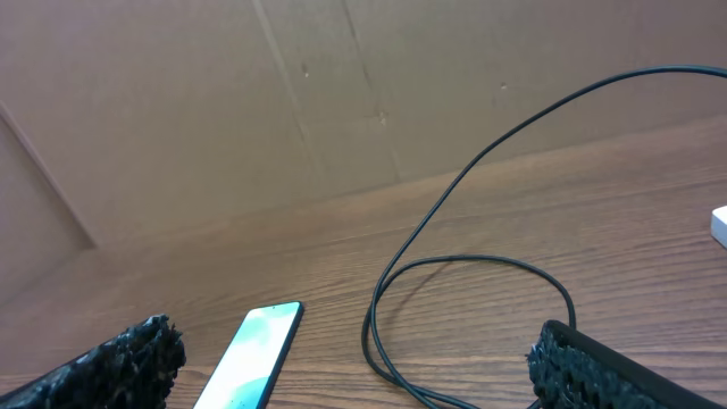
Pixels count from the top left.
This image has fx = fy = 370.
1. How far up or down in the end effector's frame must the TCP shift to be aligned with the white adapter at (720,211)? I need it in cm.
Move the gripper 6.3cm down.
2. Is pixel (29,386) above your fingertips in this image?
No.
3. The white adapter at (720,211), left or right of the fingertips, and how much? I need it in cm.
Approximately 30.1cm to the right.
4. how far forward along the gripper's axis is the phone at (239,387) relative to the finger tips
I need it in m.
That'd be 0.165m.
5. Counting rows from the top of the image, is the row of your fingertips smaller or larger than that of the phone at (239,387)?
The row number is smaller for the fingertips.
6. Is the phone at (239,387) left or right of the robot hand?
Left!
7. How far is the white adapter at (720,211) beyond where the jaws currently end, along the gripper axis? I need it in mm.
The white adapter at (720,211): 207mm.
